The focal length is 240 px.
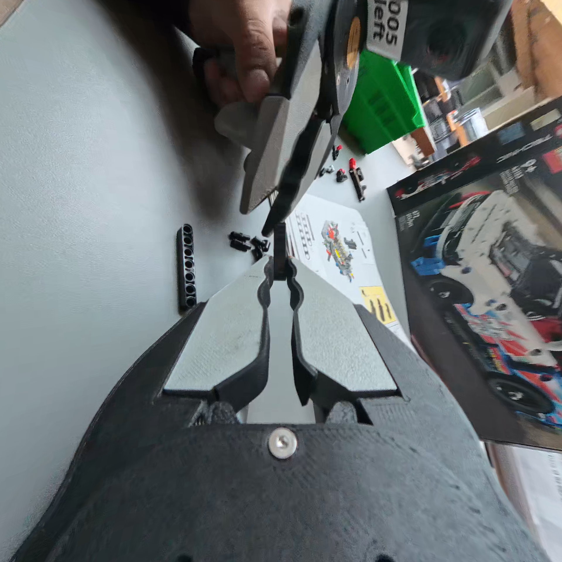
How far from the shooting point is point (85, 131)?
0.439ft

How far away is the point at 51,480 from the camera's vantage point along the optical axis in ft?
0.301

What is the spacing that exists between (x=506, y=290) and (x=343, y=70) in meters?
0.344

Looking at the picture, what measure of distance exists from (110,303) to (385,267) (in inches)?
14.72

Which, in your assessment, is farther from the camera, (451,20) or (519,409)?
(519,409)

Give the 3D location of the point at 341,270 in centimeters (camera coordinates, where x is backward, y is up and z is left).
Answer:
(-28.0, 1.3, -7.2)

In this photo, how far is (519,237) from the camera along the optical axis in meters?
0.329

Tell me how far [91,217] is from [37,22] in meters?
0.118

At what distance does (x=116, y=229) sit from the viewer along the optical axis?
131mm

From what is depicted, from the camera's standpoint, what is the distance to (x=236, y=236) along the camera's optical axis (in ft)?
0.605

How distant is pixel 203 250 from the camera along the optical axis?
0.165 metres

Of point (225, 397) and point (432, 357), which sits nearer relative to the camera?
point (225, 397)

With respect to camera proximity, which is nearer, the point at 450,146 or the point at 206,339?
the point at 206,339

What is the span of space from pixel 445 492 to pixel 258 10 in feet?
0.776

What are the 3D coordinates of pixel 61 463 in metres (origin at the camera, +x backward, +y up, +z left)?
(-0.095, -0.073, 0.088)

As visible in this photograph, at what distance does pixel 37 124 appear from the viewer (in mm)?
119

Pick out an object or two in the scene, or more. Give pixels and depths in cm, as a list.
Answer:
- green bin (383, 100): 37.6 cm
- short black beam (280, 246): 15.1 cm
- table (117, 246): 12.9 cm

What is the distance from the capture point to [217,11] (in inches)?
6.19
